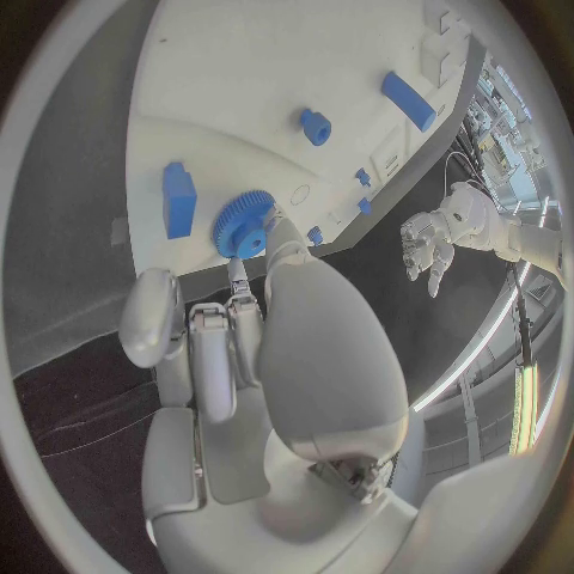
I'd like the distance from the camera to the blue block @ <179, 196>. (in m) 0.054 m
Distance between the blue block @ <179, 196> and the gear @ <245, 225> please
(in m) 0.063 m
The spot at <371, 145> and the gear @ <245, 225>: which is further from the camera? The spot at <371, 145>
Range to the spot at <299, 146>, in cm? 8.9 cm
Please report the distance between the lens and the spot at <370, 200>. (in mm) 301 mm
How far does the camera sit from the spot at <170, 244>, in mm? 101 mm
